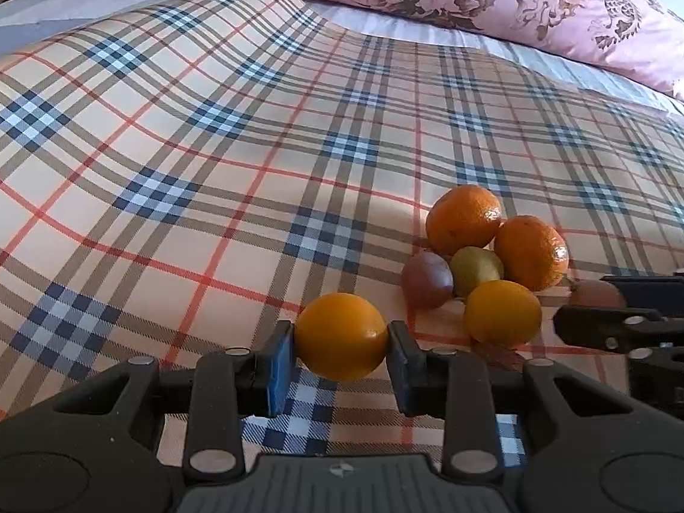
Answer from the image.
Which way should the camera pan to push the small round orange fruit at <465, 216> further from the centre of the view, left or right?
[a] right
[b] left
[b]
To get the small round orange fruit at <465, 216> out of the picture by the shortest sideways route, do I slide it left or right?
[a] left
[b] right
[b]
